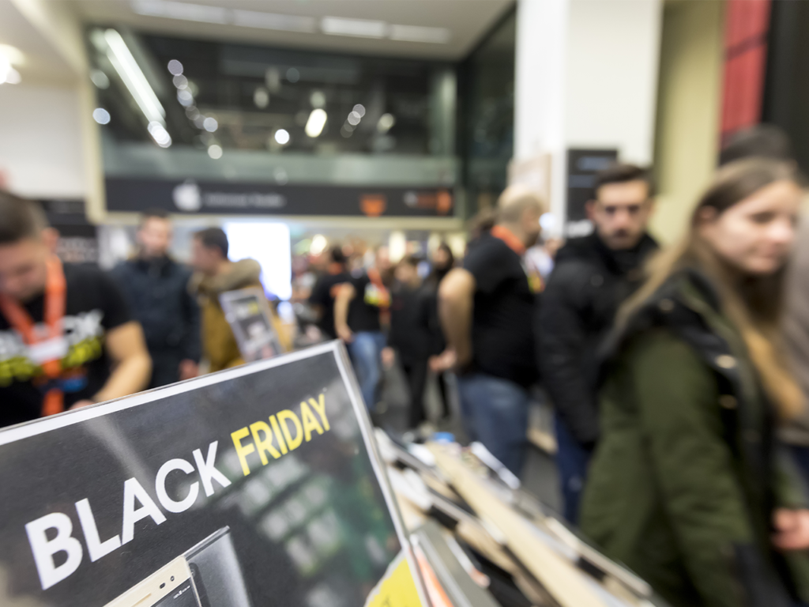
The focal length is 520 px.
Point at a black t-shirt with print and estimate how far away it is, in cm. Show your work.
Position in the image: (501, 313)
Edges: (487, 234), (513, 381)
Apparent span = √((513 − 487)² + (381 − 234)²) = 149 px
True span ≈ 62.2 cm
Distance from the camera = focal length × true span / apparent span = 520 × 62.2 / 149 = 217.1 cm
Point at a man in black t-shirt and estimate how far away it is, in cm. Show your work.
Position in the image: (497, 327)
Edges: (492, 453), (511, 186)
Apparent span = √((511 − 492)² + (453 − 186)²) = 268 px
True span ≈ 112.0 cm
Distance from the camera = focal length × true span / apparent span = 520 × 112.0 / 268 = 217.3 cm
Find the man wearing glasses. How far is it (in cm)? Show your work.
Position in the image: (591, 312)
Edges: (566, 516), (622, 164)
Apparent span = √((622 − 566)² + (516 − 164)²) = 356 px
True span ≈ 128.8 cm
Distance from the camera = focal length × true span / apparent span = 520 × 128.8 / 356 = 188.1 cm
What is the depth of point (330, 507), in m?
0.709
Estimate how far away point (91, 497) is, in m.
0.572
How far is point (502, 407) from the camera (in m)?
2.136
